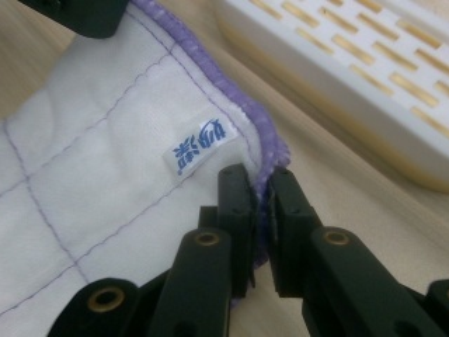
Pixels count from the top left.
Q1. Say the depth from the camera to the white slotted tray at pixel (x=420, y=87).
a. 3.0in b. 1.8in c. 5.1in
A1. c.

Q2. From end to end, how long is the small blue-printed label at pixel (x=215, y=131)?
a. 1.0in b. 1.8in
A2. a.

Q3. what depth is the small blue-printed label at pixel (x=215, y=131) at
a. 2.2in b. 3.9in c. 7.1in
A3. b.

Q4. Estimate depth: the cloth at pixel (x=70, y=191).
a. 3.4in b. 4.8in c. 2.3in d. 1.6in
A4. b.

